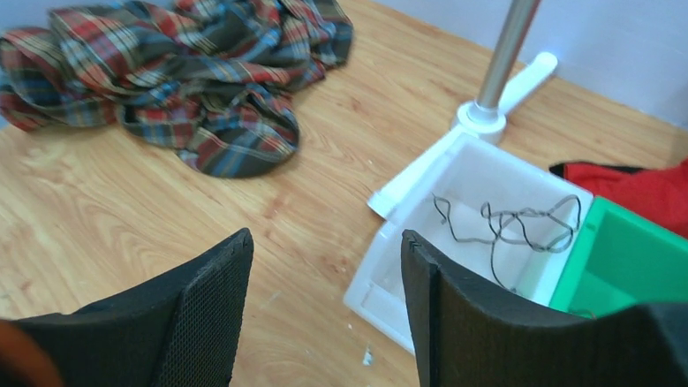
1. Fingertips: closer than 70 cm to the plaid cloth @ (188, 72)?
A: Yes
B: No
A
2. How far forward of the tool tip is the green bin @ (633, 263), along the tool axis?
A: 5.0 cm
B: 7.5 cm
B
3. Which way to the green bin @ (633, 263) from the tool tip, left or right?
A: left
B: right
B
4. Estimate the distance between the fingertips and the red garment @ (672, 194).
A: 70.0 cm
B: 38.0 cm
B
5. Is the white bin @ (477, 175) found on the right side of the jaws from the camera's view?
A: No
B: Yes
B
